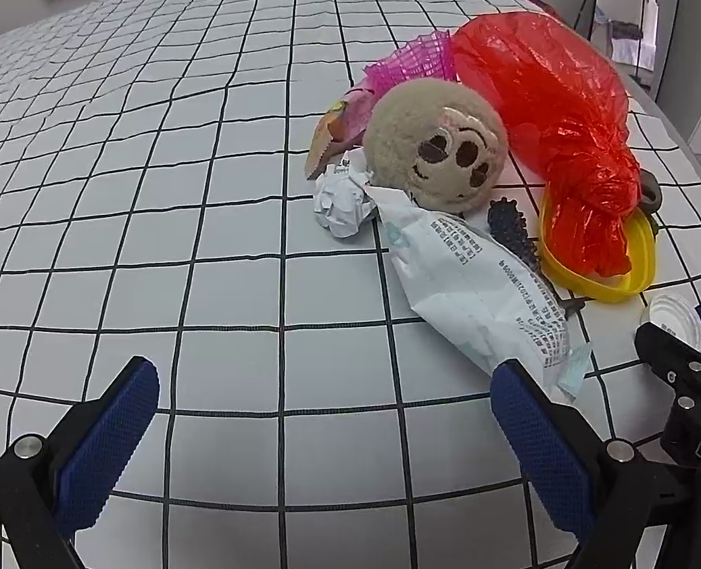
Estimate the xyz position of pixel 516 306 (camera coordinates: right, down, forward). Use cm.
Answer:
(5.9, 0.9, 13.8)

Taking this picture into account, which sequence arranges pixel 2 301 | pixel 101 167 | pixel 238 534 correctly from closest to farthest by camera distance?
pixel 238 534
pixel 2 301
pixel 101 167

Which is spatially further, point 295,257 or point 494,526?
point 295,257

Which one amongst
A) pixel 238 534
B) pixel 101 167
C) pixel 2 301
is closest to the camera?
pixel 238 534

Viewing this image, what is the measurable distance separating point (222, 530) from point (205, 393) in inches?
2.30

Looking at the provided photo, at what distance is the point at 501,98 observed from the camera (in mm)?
198

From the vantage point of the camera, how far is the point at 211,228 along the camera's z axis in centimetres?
21.0

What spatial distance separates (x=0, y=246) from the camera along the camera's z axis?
0.675 ft

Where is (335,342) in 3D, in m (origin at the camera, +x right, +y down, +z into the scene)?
(-0.006, 0.025, 0.176)

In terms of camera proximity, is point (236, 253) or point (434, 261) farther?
point (236, 253)

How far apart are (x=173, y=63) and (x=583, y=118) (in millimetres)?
338

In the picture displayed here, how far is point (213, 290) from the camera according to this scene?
19.0 centimetres

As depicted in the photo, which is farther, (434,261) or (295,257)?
(295,257)

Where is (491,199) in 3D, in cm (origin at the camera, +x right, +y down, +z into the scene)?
(8.0, -4.6, 22.1)

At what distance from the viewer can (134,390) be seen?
93 mm

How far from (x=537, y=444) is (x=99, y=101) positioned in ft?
1.270

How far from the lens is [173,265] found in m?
0.198

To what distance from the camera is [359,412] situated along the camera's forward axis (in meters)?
0.160

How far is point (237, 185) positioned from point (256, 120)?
63 millimetres

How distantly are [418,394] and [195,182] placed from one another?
0.567 feet

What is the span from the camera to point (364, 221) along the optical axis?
0.696 feet

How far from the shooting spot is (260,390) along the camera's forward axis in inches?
6.46
